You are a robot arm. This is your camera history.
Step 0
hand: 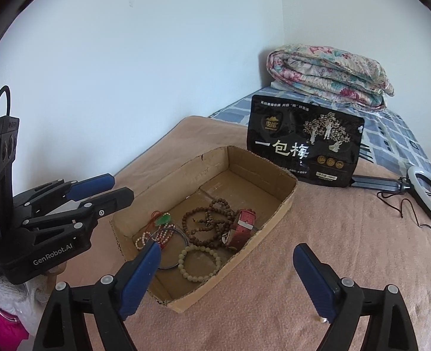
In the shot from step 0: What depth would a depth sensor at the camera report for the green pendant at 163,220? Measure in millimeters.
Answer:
From the look of it, the green pendant at 163,220 is 286 millimeters from the camera.
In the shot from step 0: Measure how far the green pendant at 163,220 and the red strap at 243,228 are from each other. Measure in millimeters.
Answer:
From the green pendant at 163,220 to the red strap at 243,228 it is 141 millimeters.
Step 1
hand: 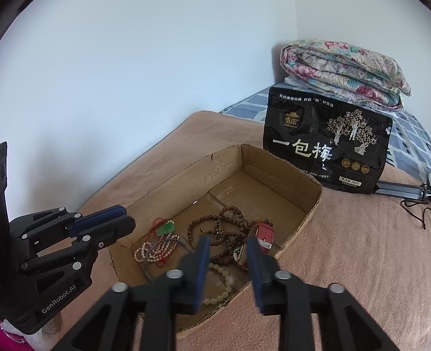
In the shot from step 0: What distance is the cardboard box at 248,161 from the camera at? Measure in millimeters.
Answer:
The camera sees the cardboard box at 248,161 at a depth of 335 millimeters.
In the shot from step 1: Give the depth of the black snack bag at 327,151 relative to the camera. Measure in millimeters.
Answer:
Relative to the camera, the black snack bag at 327,151 sits at a depth of 271 millimeters.
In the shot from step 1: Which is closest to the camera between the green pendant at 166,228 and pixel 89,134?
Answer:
Checking the green pendant at 166,228 against pixel 89,134, the one with less depth is the green pendant at 166,228.
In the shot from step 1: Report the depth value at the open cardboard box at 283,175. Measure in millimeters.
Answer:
The estimated depth of the open cardboard box at 283,175 from the camera is 264 millimeters.
